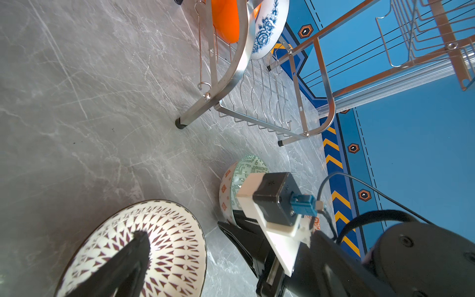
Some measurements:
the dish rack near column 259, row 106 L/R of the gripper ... right
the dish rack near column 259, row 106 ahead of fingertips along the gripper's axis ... 38 centimeters
